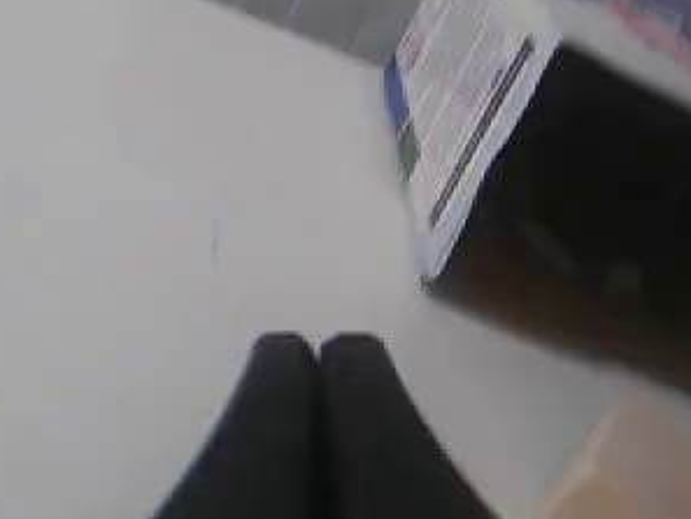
I'm wondering how far the spot at pixel <408, 434> is from the box @ <652, 187>. [millimetres] Number only. Answer: 455
I'm wondering how far the spot at pixel <503, 492> is from the spot at pixel <252, 396>. [millimetres] Number only. Answer: 376
I'm wondering how far the spot at pixel <389, 471> is from the spot at pixel <443, 180>. [millimetres] Number only. Answer: 482
